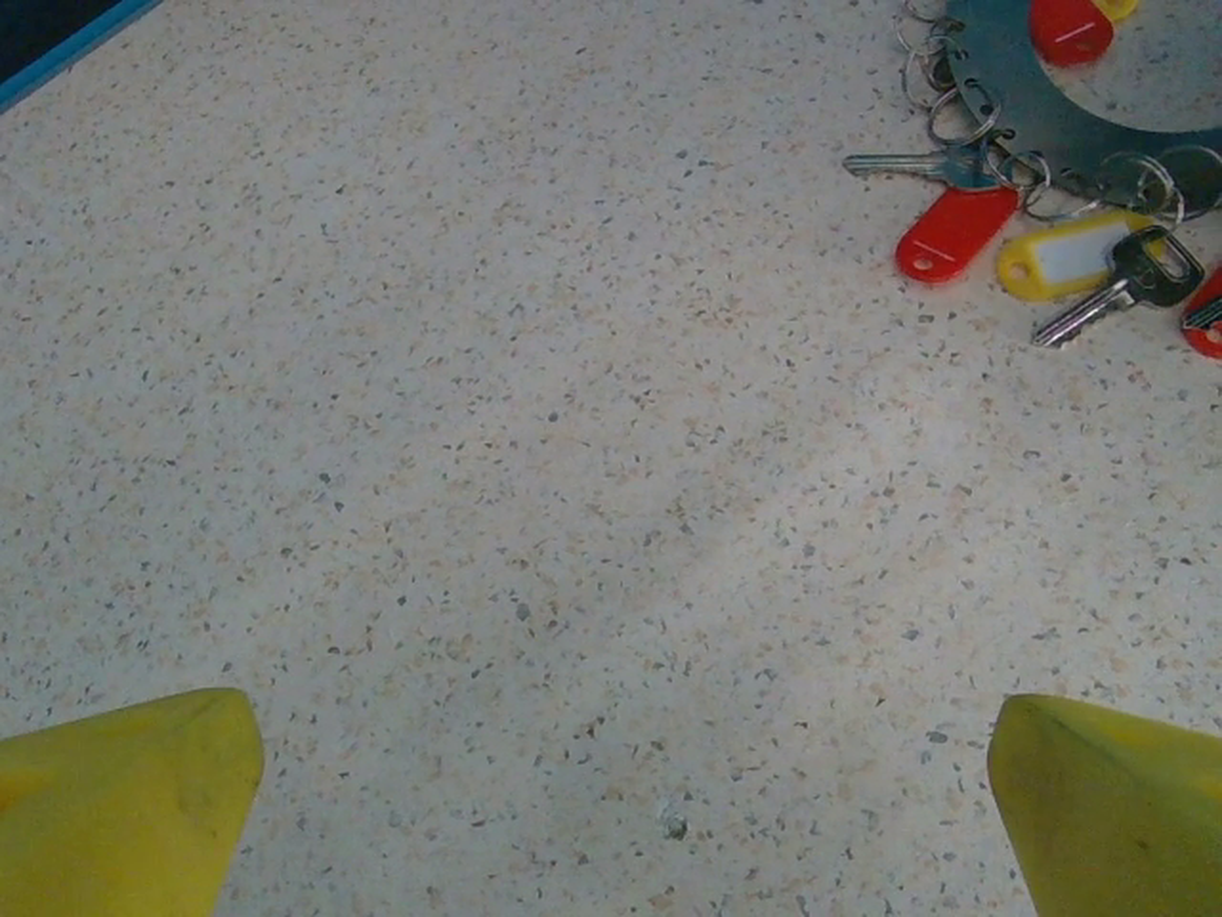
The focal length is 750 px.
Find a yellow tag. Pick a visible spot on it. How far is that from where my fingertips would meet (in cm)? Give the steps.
Where the fingertips would meet: at (620, 730), depth ~ 9.3 cm
Yellow tag: at (1054, 262), depth ~ 22.6 cm
Ahead = object depth - fingertip depth = 22.6 - 9.3 = 13.3 cm
Right of the fingertips ~ 13.5 cm
Down from the fingertips ~ -9.4 cm
Total distance = sqrt(ahead**2 + right**2 + down**2) = sqrt(13.3**2 + 13.5**2 + (-9.4)**2) = 21.2 cm
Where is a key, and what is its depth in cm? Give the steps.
Location: (961, 170)
Edge pixels: (850, 170), (986, 170)
Size in the image = 986 - 850 = 136 px
True size ~ 4.3 cm
Depth = focal length * true size / size in the image = 750 * 4.3 / 136 = 23.7 cm
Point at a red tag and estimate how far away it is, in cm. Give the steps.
Location: (957, 228)
Edge pixels: (933, 207), (980, 252)
Size in the image = sqrt((980 - 933)**2 + (252 - 207)**2) = 65 px
True size ~ 2.2 cm
Depth = focal length * true size / size in the image = 750 * 2.2 / 65 = 25.4 cm
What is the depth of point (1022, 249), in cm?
22.8
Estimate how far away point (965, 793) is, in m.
0.187
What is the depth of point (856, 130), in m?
0.261
